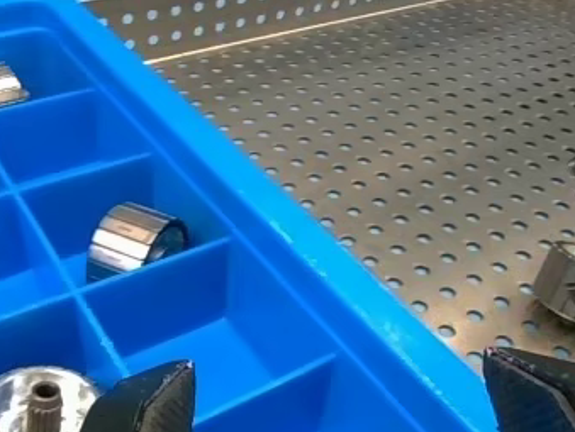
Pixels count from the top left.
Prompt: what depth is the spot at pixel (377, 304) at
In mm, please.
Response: 174 millimetres

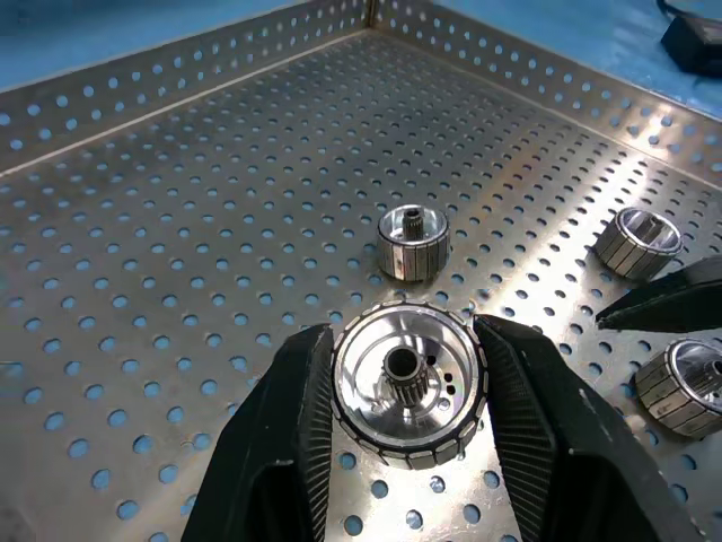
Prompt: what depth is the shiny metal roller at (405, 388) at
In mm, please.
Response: 97 millimetres

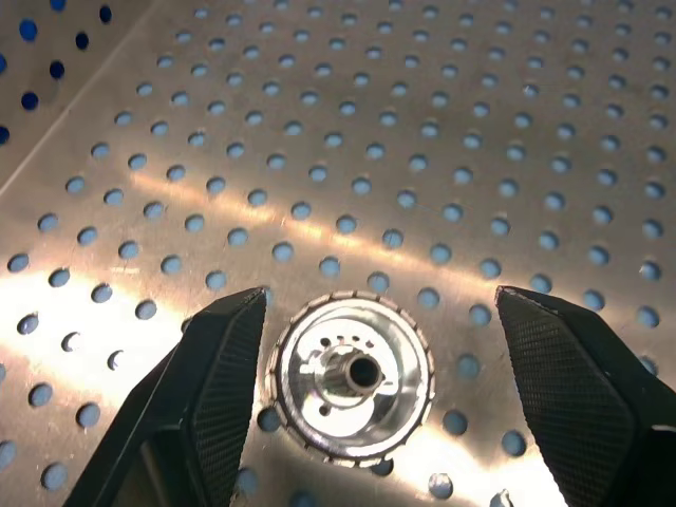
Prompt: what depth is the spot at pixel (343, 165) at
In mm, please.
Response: 150 millimetres

